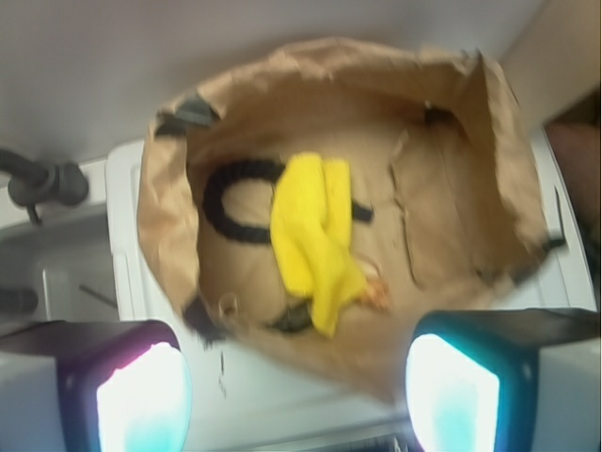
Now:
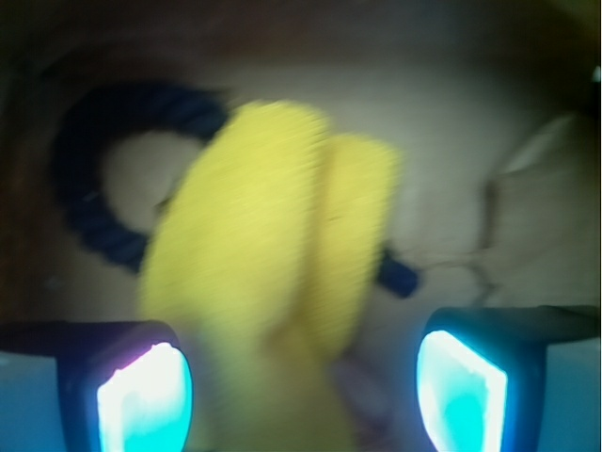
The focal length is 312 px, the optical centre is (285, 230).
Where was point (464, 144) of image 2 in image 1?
[375, 153]
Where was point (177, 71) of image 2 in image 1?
[245, 152]
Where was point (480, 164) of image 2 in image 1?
[384, 159]
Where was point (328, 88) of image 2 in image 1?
[312, 145]
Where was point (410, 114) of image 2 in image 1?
[349, 147]
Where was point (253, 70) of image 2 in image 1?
[278, 144]
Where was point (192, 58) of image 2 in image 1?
[251, 146]
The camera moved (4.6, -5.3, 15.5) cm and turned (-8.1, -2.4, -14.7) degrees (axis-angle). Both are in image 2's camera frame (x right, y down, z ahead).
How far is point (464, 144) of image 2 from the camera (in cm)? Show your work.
Same point in image 1: (375, 153)
Lens distortion: small
Corrected for the turn = (375, 153) rotated by (8.1, 2.4, 14.7) degrees = (417, 132)
Disparity in x = 417 - 464 = -47 px
Pixels from centre = 417 - 285 = 132 px
Depth = (focal length * move right - pixels from centre * move ahead) / disparity = (312 * 4.6 - 132 * 15.5) / (-47) = (1435.2 - 2046) / (-47) = -610.8 / (-47) = 13.0 cm
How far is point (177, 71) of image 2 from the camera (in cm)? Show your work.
Same point in image 1: (245, 152)
Lens distortion: small
Corrected for the turn = (245, 152) rotated by (8.1, 2.4, 14.7) degrees = (284, 97)
Disparity in x = 284 - 177 = 107 px
Pixels from centre = 284 - 285 = -1 px
Depth = (focal length * move right - pixels from centre * move ahead) / disparity = (312 * 4.6 - (-1) * 15.5) / 107 = (1435.2 - (-15.5)) / 107 = 1450.7 / 107 = 13.6 cm
